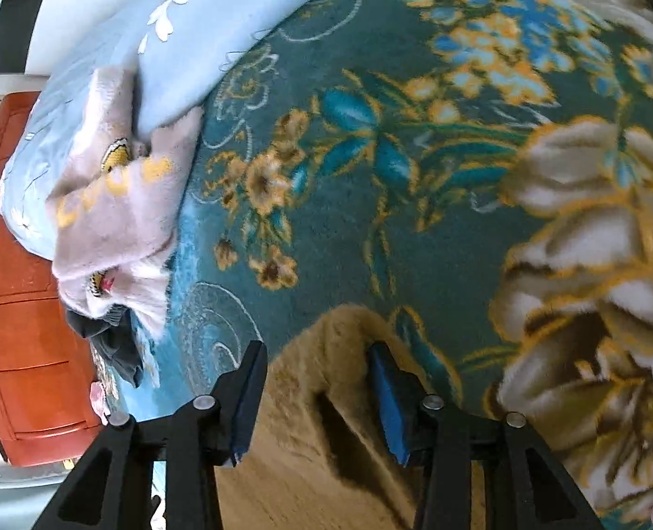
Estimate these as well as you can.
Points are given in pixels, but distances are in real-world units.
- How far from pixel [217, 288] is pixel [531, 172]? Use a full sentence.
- The segment joining pixel [531, 172] and pixel [217, 288] has a length of 217 mm.
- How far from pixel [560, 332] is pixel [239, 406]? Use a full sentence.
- The segment joining pixel [239, 406] and pixel [560, 332] has a length of 119 mm.
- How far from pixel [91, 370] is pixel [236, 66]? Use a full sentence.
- The segment joining pixel [236, 66] and pixel [91, 370] has a length of 1168 mm.
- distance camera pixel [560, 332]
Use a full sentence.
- From the viewpoint of this photo, pixel [560, 332] is 82 mm away.
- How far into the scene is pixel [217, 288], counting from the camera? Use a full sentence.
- The camera depth at pixel [217, 288] is 216 mm.
